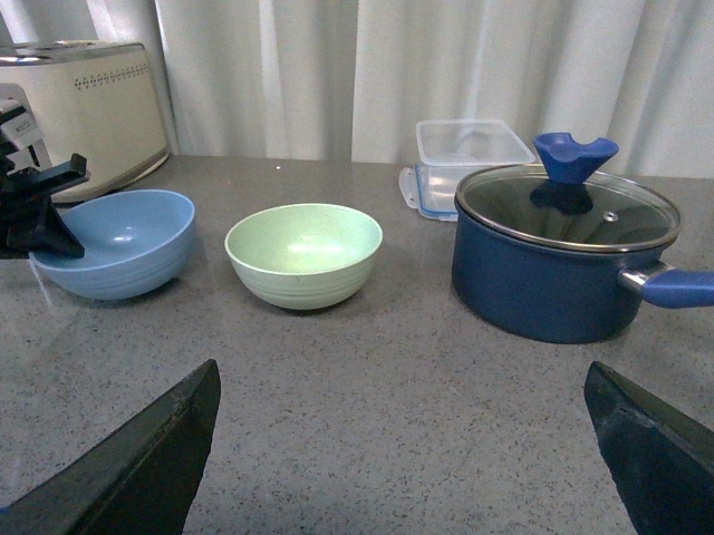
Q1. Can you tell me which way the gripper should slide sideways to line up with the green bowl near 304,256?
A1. Left

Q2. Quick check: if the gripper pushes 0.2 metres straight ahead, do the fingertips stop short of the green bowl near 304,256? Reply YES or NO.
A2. YES

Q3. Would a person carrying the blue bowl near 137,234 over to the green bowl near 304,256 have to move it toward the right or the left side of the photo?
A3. Right

